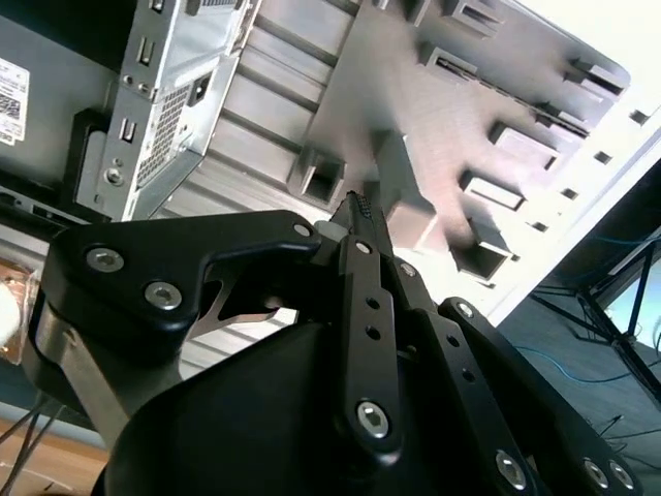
farther-by the spot at 472,219 vs the spot at 167,60: 208 millimetres
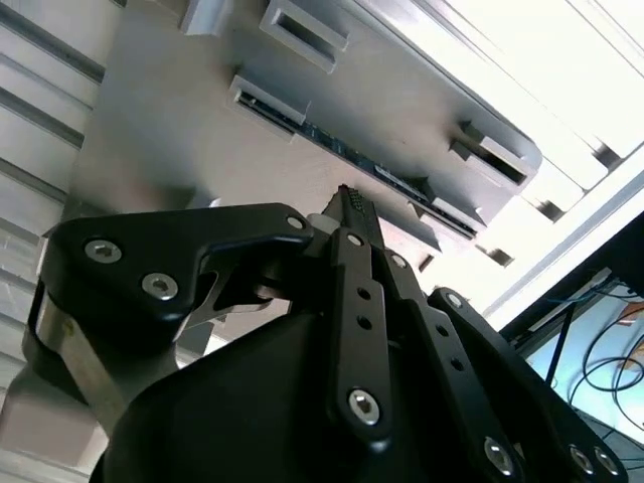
farther-by the spot at 533,282 vs the spot at 137,383: 186 millimetres
